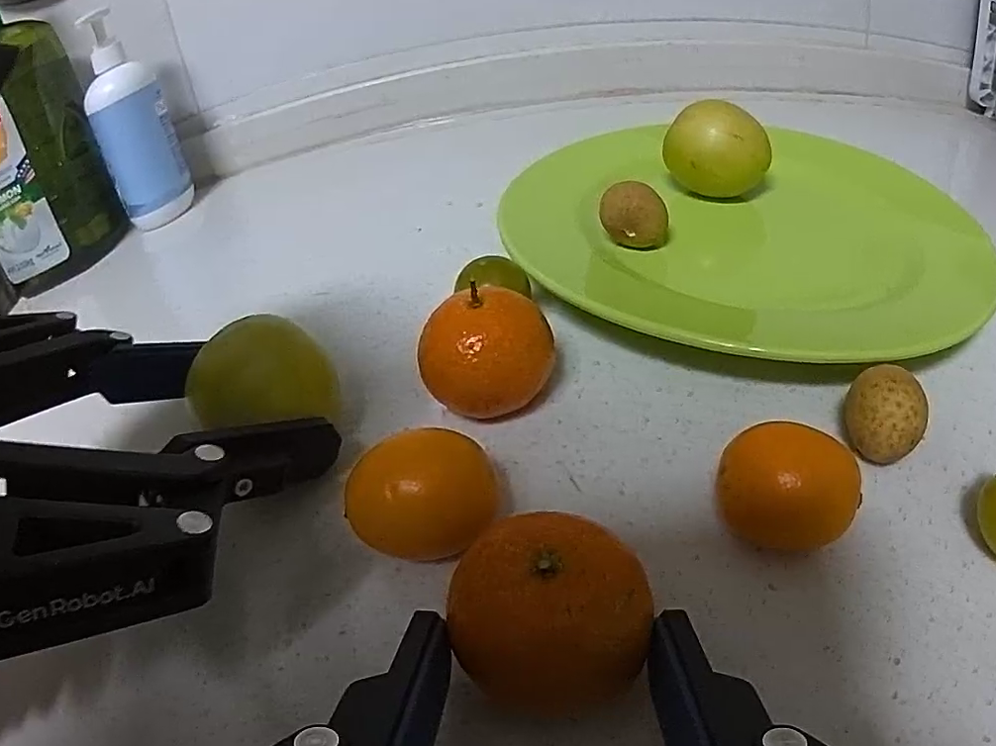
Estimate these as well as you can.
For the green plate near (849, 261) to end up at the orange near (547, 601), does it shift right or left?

Left.

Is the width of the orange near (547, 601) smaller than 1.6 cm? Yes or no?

No.

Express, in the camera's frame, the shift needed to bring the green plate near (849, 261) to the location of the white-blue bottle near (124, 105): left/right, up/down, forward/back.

41.8 cm to the left; 16.4 cm up; 7.0 cm forward.

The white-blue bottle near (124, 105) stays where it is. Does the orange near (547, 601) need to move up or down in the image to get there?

Up.

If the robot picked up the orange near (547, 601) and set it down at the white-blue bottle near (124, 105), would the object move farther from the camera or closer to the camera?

Farther.

